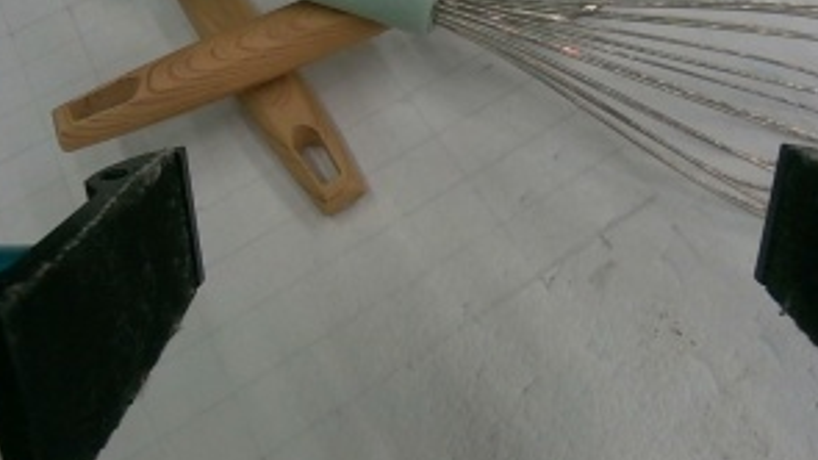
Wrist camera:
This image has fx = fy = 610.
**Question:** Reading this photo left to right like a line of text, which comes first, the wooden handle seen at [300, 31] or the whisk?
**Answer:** the wooden handle

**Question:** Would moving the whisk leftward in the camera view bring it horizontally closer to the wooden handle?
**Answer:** yes

